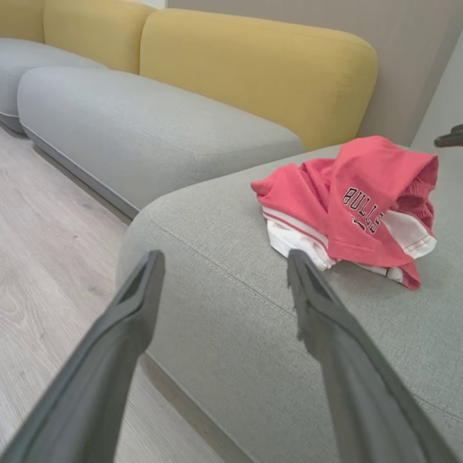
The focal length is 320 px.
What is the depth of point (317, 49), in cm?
104.7
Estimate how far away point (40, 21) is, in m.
2.16
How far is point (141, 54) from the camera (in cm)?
162.8
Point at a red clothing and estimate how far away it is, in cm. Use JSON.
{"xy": [340, 193], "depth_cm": 36.1}
